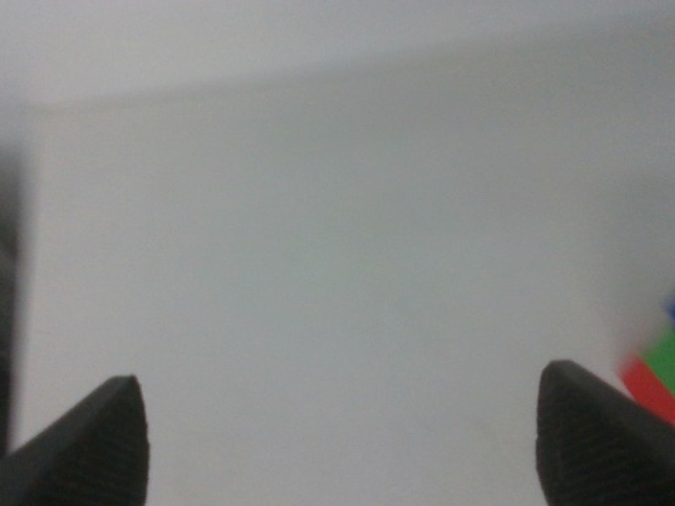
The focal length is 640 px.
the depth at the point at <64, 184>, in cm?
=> About 59.7 cm.
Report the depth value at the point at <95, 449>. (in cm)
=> It's roughly 9.8 cm from the lens.
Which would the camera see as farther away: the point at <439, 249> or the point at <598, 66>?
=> The point at <598, 66> is more distant.
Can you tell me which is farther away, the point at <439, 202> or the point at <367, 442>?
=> The farther one is the point at <439, 202>.
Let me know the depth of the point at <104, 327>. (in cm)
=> That's 52.1 cm.
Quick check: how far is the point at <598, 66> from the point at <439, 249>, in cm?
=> The distance is about 26.5 cm.
